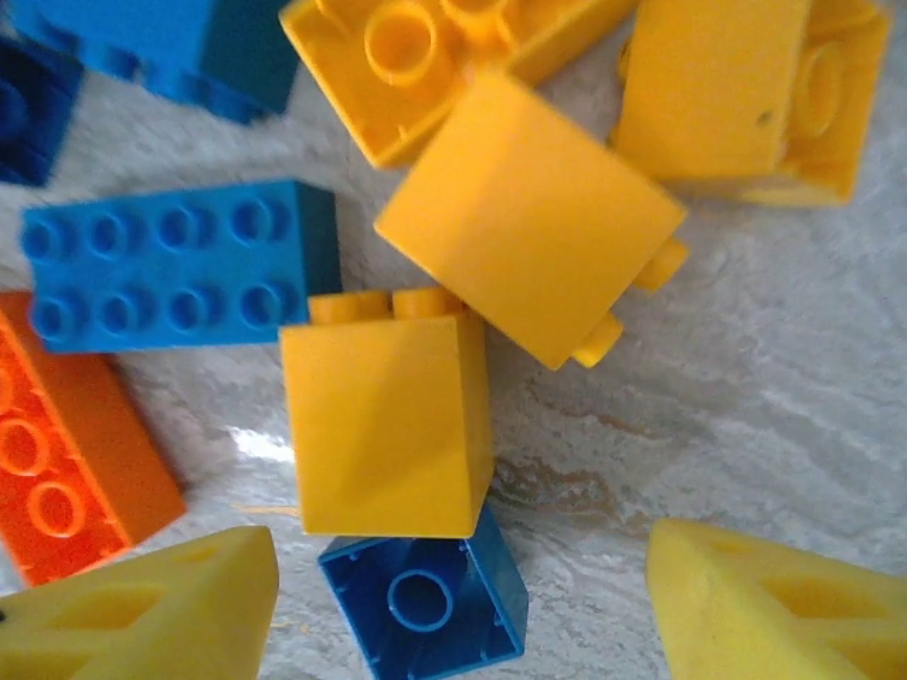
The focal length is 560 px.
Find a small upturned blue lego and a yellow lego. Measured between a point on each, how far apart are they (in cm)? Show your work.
Small upturned blue lego: pixel (427, 599), depth ≈ 11.6 cm
Yellow lego: pixel (386, 427), depth ≈ 9.4 cm
Offset across the image ≈ 4.0 cm
Depth offset = 11.6 - 9.4 = 2.2 cm
Total distance = √(offset across the image² + depth offset²) = √(4.0² + 2.2²) = 4.6 cm
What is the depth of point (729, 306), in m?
0.111
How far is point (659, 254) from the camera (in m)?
0.086
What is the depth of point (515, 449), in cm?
12.4
